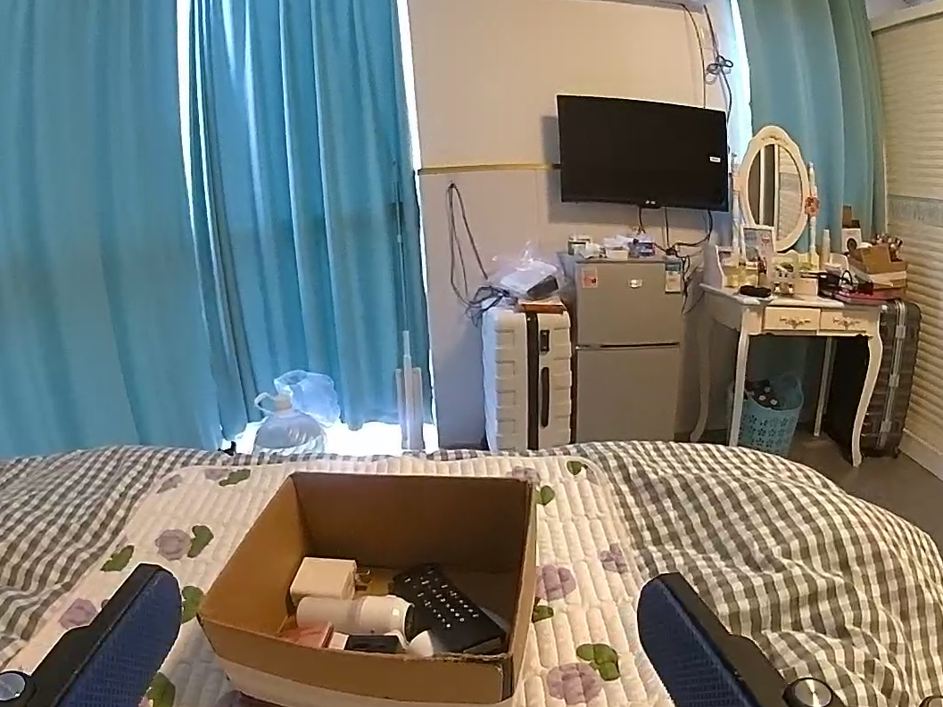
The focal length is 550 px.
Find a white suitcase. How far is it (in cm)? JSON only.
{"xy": [524, 346], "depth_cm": 183.0}
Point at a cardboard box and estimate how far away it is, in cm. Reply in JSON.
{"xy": [474, 527], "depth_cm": 48.6}
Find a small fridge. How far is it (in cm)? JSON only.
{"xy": [627, 301], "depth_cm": 178.4}
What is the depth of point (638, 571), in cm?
48.3
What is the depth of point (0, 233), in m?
1.049
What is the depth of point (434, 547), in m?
0.506
